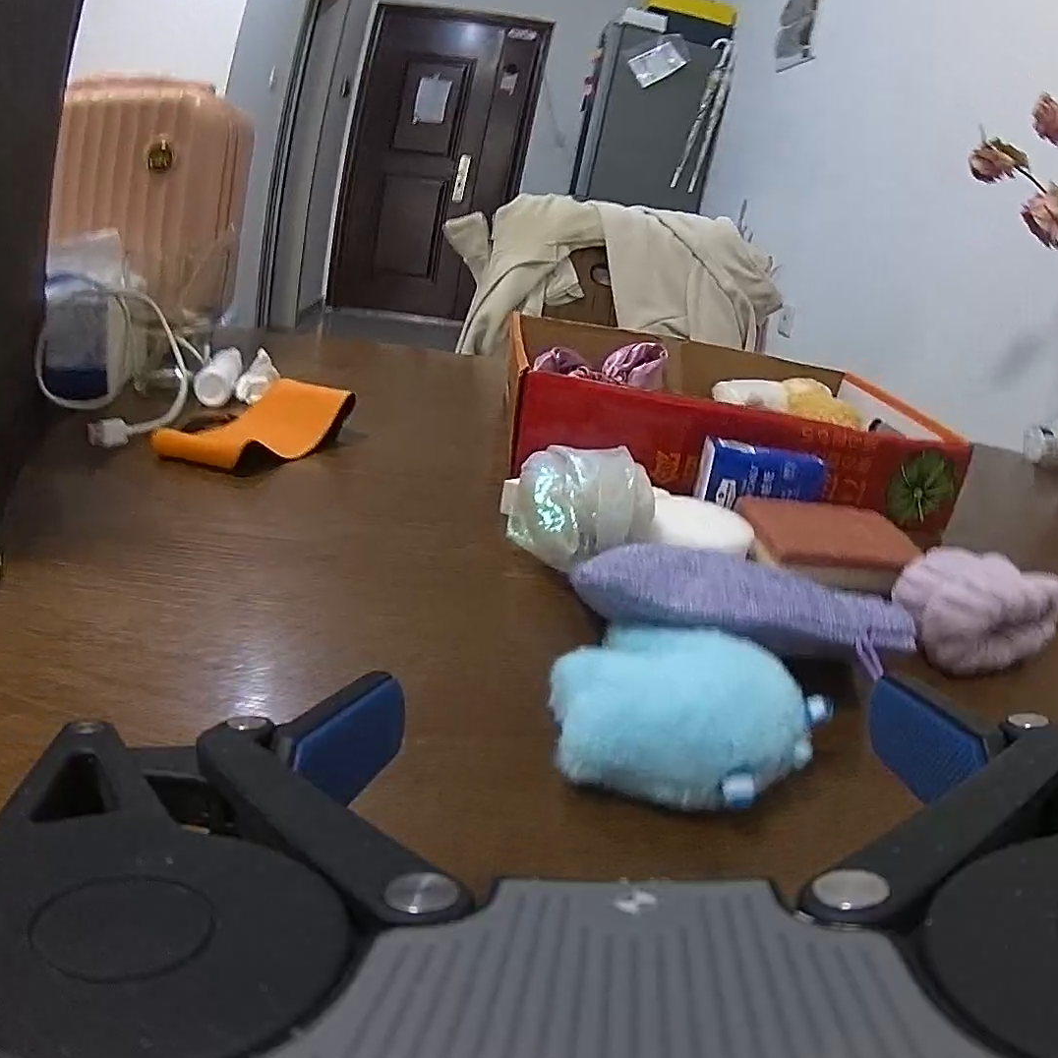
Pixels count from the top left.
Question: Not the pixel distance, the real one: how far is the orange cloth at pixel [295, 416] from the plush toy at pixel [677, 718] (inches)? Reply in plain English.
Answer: From the orange cloth at pixel [295, 416] to the plush toy at pixel [677, 718] it is 13 in.

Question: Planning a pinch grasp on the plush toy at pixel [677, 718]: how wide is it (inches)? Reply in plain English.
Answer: The span of the plush toy at pixel [677, 718] from edge to edge is 3 in.

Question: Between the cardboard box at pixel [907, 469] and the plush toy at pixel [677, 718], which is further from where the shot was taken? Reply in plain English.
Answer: Between the plush toy at pixel [677, 718] and the cardboard box at pixel [907, 469], the one lying at greater depth is the cardboard box.

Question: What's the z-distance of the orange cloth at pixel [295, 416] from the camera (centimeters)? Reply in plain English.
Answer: The estimated depth of the orange cloth at pixel [295, 416] from the camera is 44 cm.

